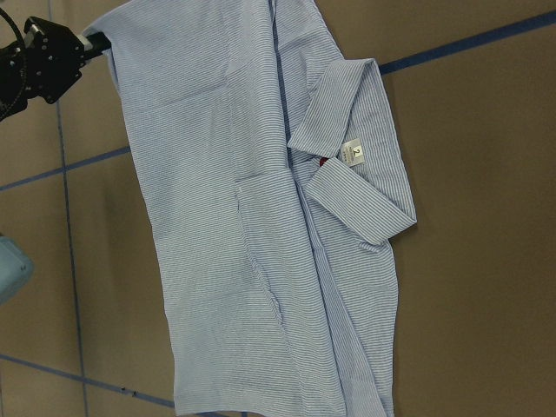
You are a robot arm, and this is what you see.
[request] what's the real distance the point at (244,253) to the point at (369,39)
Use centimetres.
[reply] approximately 27.4 centimetres
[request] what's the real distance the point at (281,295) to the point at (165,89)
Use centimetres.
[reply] approximately 32.8 centimetres
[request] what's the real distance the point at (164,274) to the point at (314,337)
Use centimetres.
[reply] approximately 24.6 centimetres
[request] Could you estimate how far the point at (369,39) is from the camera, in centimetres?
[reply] approximately 39.5 centimetres
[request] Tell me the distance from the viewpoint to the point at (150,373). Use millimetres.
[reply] approximately 620 millimetres
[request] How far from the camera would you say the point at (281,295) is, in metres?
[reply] approximately 0.459 metres
